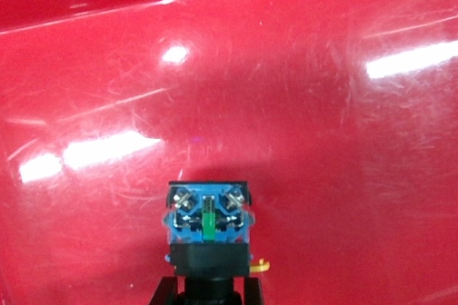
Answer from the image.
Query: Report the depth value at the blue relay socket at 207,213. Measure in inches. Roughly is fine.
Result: 5
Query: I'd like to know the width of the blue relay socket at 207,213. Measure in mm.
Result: 31
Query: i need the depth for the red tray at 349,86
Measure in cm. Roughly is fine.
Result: 18
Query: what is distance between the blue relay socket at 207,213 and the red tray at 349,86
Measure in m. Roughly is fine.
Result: 0.10
